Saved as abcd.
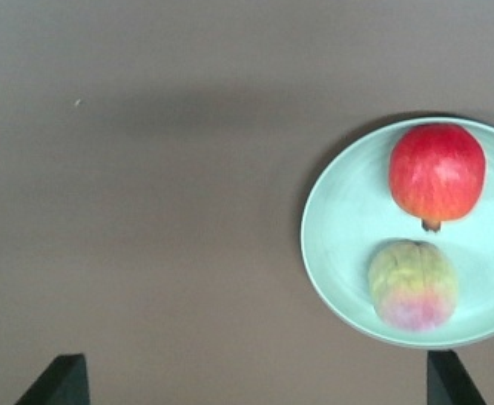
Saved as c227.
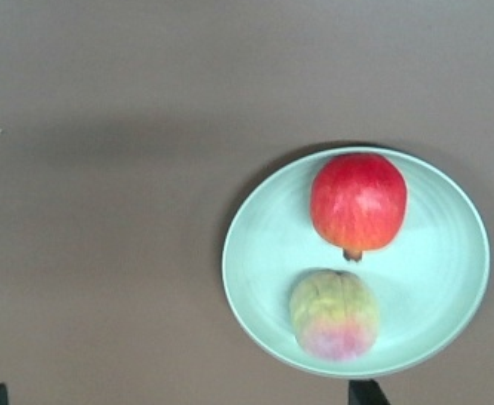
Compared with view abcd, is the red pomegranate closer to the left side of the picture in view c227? Yes
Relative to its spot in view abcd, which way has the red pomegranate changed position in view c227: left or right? Left
